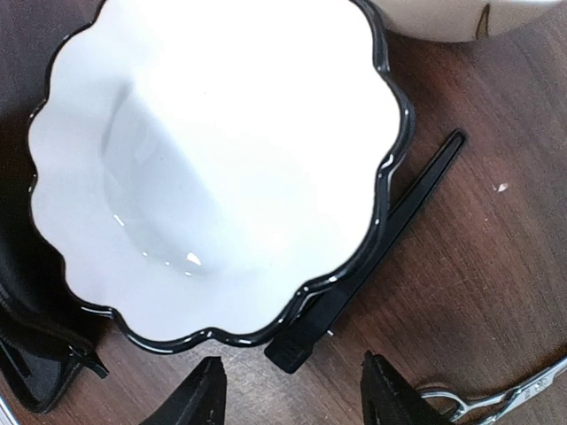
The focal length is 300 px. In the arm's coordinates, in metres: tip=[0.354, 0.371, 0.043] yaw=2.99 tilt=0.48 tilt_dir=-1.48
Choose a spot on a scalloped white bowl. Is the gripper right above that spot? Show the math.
Scalloped white bowl: at (211, 137)
Spot straight below the gripper: (293, 368)
Error right in the image ≈ -0.033 m
Error up in the image ≈ 0.086 m
Image right, in the arm's axes = (cos(yaw), sin(yaw)) = (cos(2.99), sin(2.99)) = (-0.989, 0.151)
Image up, in the arm's axes = (-sin(yaw), cos(yaw)) = (-0.151, -0.989)
Move = error right · image right + error up · image up = -0.033 · (-0.989, 0.151) + 0.086 · (-0.151, -0.989) = (0.020, -0.090) m
New position = tip + move = (0.354, 0.371) + (0.020, -0.090) = (0.374, 0.281) m
Length of the move = √(0.020² + (-0.090)²) = 0.092 m
Lined up (within 0.02 m)? 0.092 ≥ 0.02, so no
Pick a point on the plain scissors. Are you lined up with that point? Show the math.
Plain scissors: at (512, 397)
Spot straight below the gripper: (293, 368)
Error right in the image ≈ 0.107 m
Error up in the image ≈ -0.040 m
Image right, in the arm's axes = (cos(yaw), sin(yaw)) = (cos(2.99), sin(2.99)) = (-0.989, 0.151)
Image up, in the arm's axes = (-sin(yaw), cos(yaw)) = (-0.151, -0.989)
Move = error right · image right + error up · image up = 0.107 · (-0.989, 0.151) + (-0.040) · (-0.151, -0.989) = (-0.100, 0.056) m
New position = tip + move = (0.354, 0.371) + (-0.100, 0.056) = (0.254, 0.427) m
Length of the move = √((-0.100)² + 0.056²) = 0.115 m
Lined up (within 0.02 m)? 0.115 ≥ 0.02, so no
